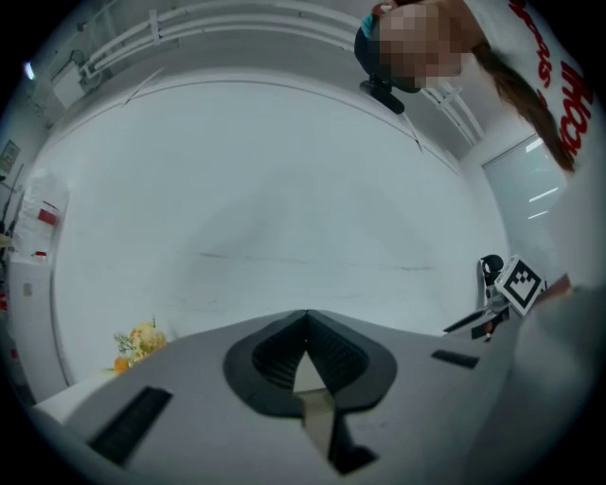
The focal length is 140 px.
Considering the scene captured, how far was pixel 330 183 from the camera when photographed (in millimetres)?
521

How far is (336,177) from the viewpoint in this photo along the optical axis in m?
0.54

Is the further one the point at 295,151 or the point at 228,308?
the point at 295,151

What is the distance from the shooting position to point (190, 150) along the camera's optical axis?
412 mm

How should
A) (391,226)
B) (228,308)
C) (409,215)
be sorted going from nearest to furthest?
(228,308) → (391,226) → (409,215)

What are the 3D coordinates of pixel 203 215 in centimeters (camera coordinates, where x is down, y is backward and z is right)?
(-7.9, -38.2, -30.7)

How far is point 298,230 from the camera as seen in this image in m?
0.45

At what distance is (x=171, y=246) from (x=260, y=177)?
36.0cm

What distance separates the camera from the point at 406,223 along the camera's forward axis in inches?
23.05

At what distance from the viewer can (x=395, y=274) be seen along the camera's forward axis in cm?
50.2

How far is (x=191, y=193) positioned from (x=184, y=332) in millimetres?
425

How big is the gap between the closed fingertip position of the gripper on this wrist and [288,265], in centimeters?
30.8

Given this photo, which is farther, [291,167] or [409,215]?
[409,215]

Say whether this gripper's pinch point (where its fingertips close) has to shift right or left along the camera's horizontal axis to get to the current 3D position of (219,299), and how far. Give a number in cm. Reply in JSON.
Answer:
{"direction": "left", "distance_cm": 23.9}

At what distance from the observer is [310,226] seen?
1.503 ft

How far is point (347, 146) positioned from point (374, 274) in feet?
1.96

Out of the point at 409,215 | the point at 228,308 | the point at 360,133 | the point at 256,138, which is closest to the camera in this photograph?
the point at 228,308

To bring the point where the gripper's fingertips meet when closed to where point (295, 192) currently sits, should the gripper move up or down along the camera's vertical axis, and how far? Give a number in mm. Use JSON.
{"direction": "up", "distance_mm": 220}

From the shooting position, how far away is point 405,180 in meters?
0.67

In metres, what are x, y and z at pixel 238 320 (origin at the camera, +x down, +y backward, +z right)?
(0.219, -0.344, -0.180)

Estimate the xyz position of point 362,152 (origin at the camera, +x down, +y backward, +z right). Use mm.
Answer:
(-445, -621, 295)

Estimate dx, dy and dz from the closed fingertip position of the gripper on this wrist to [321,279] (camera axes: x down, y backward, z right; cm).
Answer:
(6.5, -31.7, 4.7)

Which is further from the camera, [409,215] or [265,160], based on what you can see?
[409,215]

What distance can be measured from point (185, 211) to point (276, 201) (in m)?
0.30

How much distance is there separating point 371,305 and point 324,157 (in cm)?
60.4

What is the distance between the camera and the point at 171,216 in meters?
0.35

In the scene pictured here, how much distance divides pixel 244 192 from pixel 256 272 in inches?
10.05
